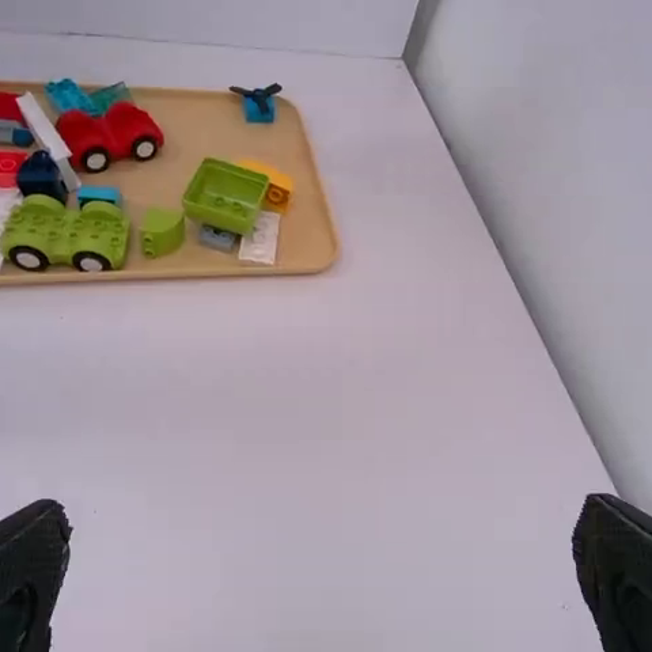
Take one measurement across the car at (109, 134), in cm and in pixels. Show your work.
Real size ≈ 8.5 cm
Edges: (69, 145), (156, 123)
Size in pixels = sqrt((156 - 69)^2 + (145 - 123)^2) = 90 px
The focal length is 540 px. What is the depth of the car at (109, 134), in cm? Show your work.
Depth = focal length * real size / size in pixels = 540 * 8.5 / 90 = 51.0 cm
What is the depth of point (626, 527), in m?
0.080
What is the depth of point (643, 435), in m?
0.429
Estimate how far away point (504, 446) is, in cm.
43.0
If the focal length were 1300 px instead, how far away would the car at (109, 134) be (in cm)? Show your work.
Depth = focal length * real size / size in pixels = 1300 * 8.5 / 90 = 122.8 cm
